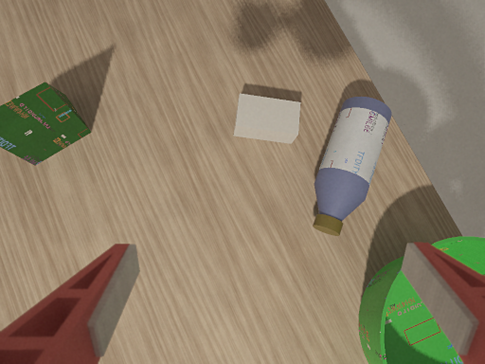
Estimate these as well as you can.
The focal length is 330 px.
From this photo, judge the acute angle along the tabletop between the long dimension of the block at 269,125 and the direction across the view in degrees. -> 6
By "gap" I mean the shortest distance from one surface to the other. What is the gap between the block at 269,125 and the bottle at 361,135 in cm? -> 3.7
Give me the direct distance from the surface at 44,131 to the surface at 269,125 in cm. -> 23.2
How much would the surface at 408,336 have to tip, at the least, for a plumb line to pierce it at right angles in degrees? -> 0
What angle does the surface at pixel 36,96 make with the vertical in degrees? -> 0
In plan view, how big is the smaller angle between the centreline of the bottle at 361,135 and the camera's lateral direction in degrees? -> 68
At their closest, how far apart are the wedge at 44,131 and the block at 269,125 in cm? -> 16.5
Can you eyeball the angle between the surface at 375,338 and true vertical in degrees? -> 10
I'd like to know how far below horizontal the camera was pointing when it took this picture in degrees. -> 76
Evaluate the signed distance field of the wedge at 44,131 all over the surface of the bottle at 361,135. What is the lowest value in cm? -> 26.2
